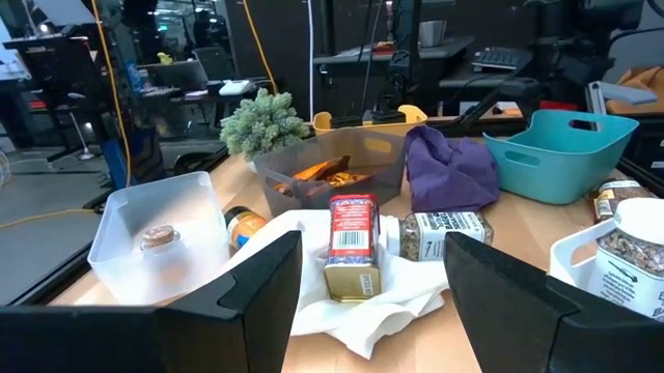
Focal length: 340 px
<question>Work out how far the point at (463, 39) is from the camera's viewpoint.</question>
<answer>50.8 in</answer>
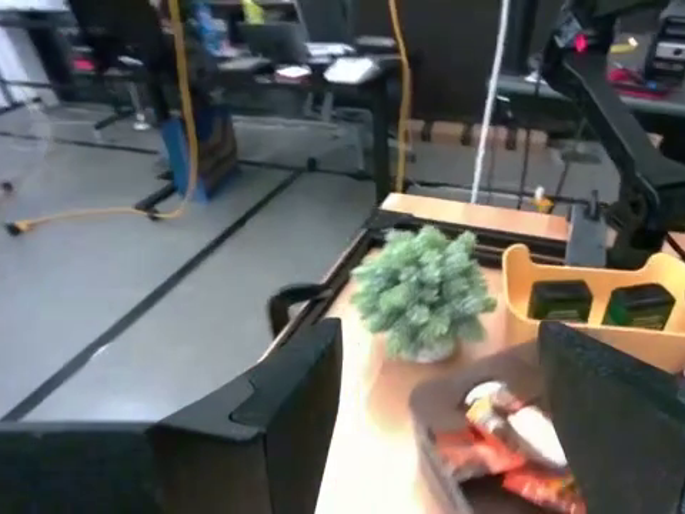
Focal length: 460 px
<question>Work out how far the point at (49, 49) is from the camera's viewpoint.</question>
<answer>165.4 in</answer>
